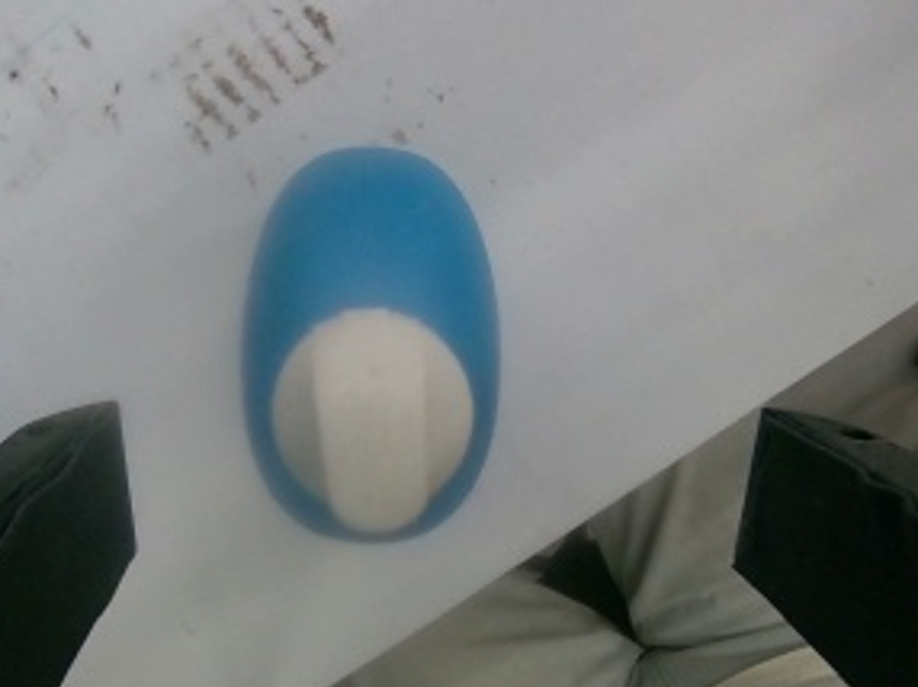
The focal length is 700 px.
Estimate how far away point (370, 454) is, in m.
0.103
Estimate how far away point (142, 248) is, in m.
0.292
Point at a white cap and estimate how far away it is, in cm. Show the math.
Position in the image: (373, 393)
Edges: (303, 343), (443, 484)
Apparent span = sqrt((443 - 303)^2 + (484 - 343)^2) = 199 px
True span ≈ 3.1 cm
Distance from the camera = focal length * true span / apparent span = 700 * 3.1 / 199 = 10.9 cm
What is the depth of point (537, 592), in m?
0.503
